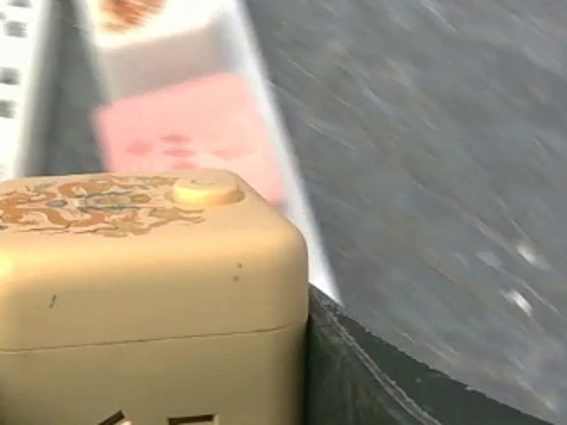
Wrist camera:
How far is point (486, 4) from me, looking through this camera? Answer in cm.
About 42.8 cm.

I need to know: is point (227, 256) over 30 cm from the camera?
No.

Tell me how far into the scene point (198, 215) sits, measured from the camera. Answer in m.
About 0.123 m.

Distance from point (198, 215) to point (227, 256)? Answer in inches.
About 0.5 in.

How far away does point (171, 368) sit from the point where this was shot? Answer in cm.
About 11.4 cm.

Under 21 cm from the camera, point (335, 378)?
Yes.

